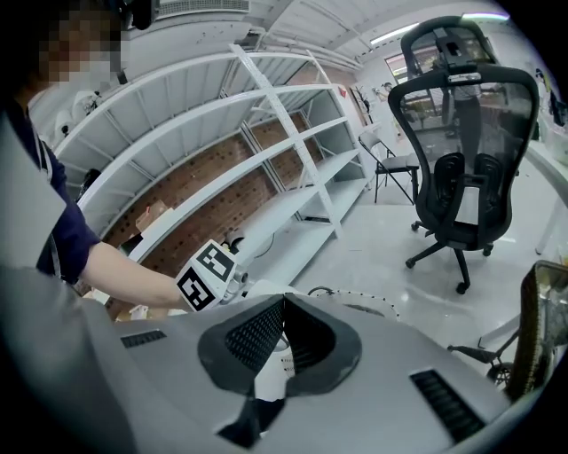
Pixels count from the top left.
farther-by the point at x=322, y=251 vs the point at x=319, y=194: 0.19 m.
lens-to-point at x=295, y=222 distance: 1.71 m.
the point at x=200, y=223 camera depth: 1.17 m.
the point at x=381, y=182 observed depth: 1.68 m.
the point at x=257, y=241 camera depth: 0.85 m.
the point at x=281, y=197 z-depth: 1.34 m.
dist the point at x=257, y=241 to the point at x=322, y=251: 0.73 m.
